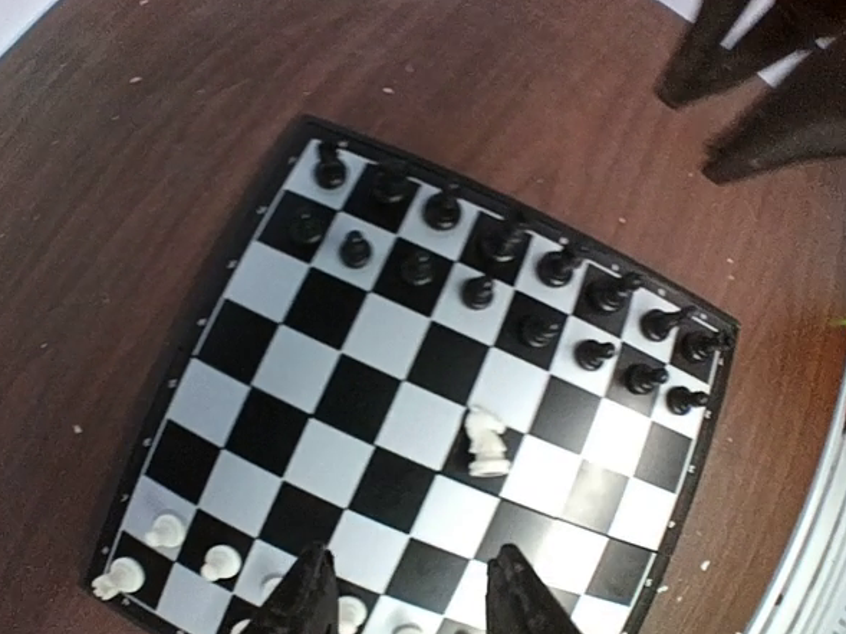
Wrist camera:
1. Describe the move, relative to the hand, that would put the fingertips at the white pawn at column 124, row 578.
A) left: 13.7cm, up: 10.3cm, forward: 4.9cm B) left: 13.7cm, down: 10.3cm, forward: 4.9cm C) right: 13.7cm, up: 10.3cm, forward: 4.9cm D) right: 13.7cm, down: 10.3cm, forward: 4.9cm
B)
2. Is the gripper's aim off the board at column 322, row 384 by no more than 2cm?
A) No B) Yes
A)
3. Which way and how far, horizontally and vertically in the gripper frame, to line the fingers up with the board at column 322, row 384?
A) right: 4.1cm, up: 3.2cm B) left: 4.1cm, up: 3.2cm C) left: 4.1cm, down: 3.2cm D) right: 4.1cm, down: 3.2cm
C)
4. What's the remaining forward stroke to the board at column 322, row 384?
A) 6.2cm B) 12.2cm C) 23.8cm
B)
